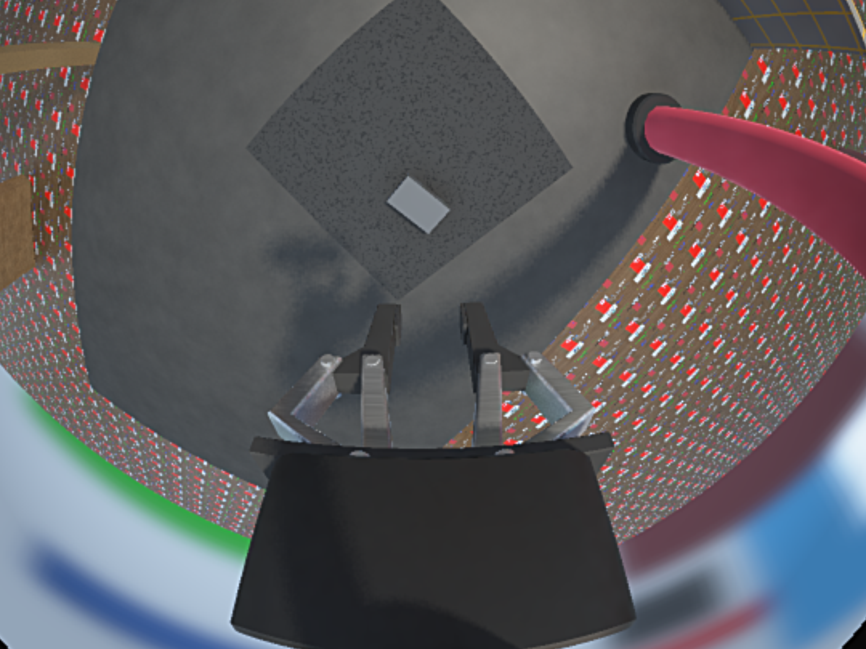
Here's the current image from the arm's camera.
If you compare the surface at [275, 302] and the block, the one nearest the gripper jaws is the block.
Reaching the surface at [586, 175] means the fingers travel 19.1 cm to the right, 0.7 cm up and 27.1 cm forward.
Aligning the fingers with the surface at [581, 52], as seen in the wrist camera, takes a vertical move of 15.5 cm up.
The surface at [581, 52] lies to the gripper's right.
